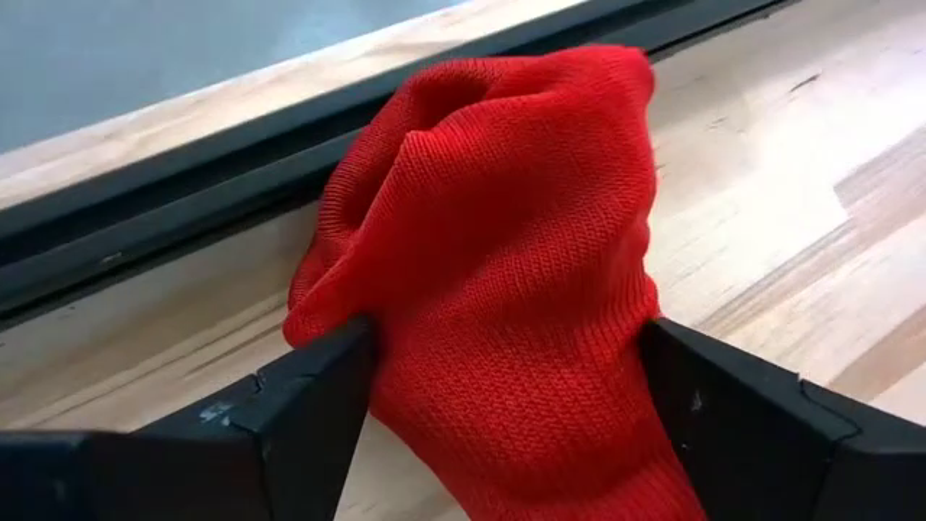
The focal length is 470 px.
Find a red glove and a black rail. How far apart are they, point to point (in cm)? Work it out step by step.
Red glove: at (499, 275), depth ≈ 9.2 cm
Black rail: at (217, 181), depth ≈ 11.1 cm
Gap in the image plane ≈ 6.9 cm
Depth gap = 11.1 - 9.2 = 1.9 cm
Distance = sqrt(gap in the image plane^2 + depth gap^2) = sqrt(6.9^2 + 1.9^2) = 7.2 cm
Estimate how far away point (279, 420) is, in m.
0.064
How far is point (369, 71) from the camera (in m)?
0.127
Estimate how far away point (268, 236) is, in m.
0.125
